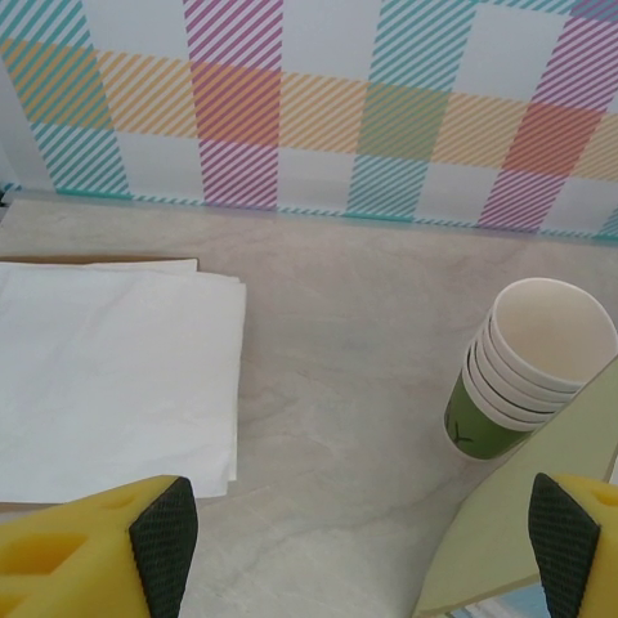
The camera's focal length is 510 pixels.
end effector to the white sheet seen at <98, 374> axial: 26 cm
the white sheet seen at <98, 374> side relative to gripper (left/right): left
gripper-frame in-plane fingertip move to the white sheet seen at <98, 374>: 20 cm to the left; 14 cm down
